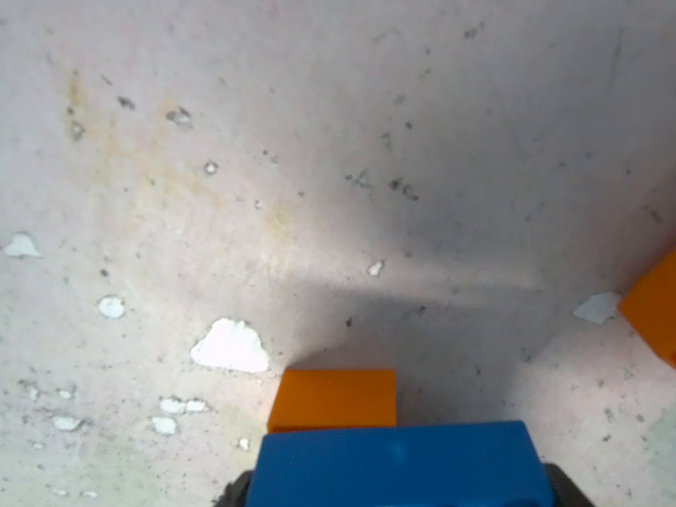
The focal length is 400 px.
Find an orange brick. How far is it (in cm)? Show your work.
Position in the image: (320, 398)
Edge pixels: (274, 401), (395, 399)
Span in the image = √((395 − 274)² + (401 − 399)²) = 121 px
Real span ≈ 3.2 cm
Distance from the camera = focal length × real span / span in the image = 400 × 3.2 / 121 = 10.6 cm
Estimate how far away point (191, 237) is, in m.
0.099
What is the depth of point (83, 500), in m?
0.140
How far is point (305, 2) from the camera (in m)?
0.078
